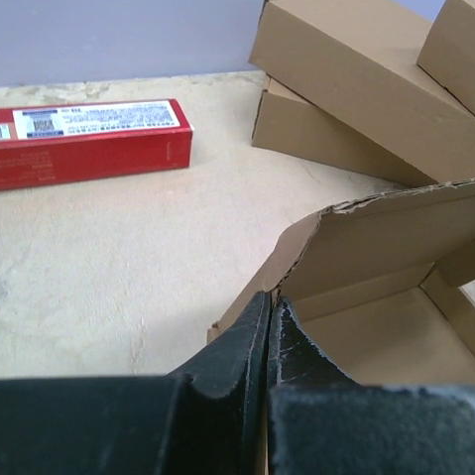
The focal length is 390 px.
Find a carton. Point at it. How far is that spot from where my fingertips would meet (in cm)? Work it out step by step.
Where the fingertips would meet: at (273, 304), depth ≈ 14.8 cm
Carton: at (70, 142), depth ≈ 28.8 cm
Ahead = object depth - fingertip depth = 28.8 - 14.8 = 14.0 cm
Right of the fingertips ≈ -16.1 cm
Down from the fingertips ≈ -9.8 cm
Straight-line distance = √(ahead² + right² + down²) = √(14.0² + (-16.1)² + (-9.8)²) = 23.5 cm
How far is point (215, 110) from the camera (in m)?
0.434
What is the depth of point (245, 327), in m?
0.107
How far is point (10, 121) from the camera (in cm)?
28.3
